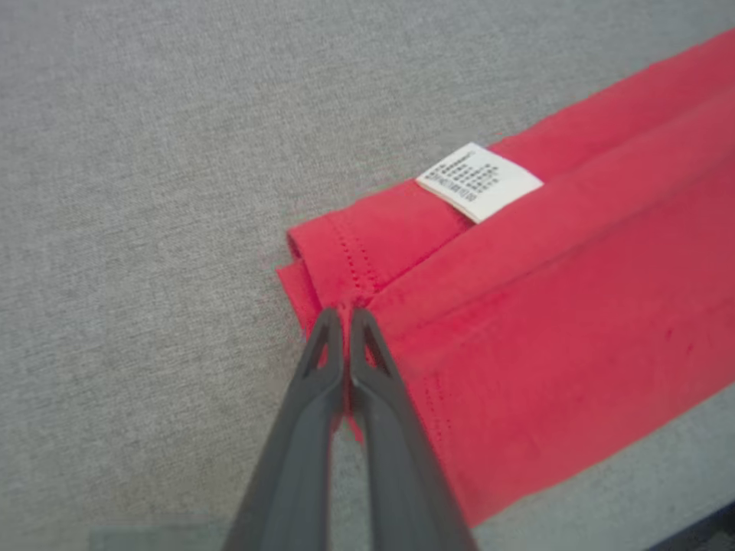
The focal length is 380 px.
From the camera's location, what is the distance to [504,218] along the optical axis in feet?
0.41

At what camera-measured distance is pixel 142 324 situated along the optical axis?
0.408ft

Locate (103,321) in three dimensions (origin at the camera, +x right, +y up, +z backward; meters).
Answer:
(-0.090, -0.016, -0.123)

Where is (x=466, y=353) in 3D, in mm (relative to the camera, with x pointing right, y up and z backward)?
(35, -28, -133)

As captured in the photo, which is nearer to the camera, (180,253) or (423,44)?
(180,253)

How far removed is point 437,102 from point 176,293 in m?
0.13

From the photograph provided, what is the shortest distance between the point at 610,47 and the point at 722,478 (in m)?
0.20

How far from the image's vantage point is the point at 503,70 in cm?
16.9

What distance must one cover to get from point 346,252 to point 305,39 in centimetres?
10.5

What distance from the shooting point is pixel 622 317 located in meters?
0.14

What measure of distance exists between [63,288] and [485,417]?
0.15 m

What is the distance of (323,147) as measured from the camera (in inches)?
5.83

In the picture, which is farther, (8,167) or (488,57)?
(488,57)

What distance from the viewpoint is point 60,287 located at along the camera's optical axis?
0.12 meters

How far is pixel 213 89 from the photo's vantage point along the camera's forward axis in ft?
0.49

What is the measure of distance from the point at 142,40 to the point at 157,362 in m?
0.13

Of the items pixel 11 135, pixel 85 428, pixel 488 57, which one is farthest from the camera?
pixel 488 57

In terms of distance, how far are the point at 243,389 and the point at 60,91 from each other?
0.14 meters

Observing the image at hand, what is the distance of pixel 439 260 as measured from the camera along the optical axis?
12.3cm

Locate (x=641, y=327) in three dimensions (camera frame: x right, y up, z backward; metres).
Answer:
(0.107, -0.020, -0.145)

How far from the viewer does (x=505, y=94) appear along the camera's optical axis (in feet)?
0.54

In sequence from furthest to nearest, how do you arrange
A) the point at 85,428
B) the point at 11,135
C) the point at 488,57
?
the point at 488,57 > the point at 11,135 > the point at 85,428
